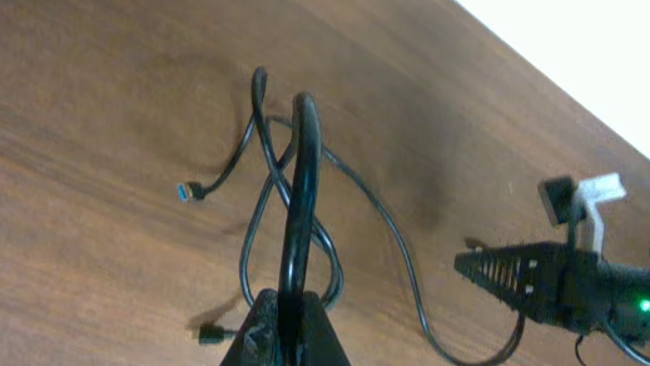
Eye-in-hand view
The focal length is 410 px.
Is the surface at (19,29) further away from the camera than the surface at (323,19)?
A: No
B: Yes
A

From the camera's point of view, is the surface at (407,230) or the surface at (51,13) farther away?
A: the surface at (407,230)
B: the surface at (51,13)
A

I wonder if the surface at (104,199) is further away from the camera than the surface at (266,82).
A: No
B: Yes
A

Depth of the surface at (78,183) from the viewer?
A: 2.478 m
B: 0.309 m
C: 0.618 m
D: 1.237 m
B

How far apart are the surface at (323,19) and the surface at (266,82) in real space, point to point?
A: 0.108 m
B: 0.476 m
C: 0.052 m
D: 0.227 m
A

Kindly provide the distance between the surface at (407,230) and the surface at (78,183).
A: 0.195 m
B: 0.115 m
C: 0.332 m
C

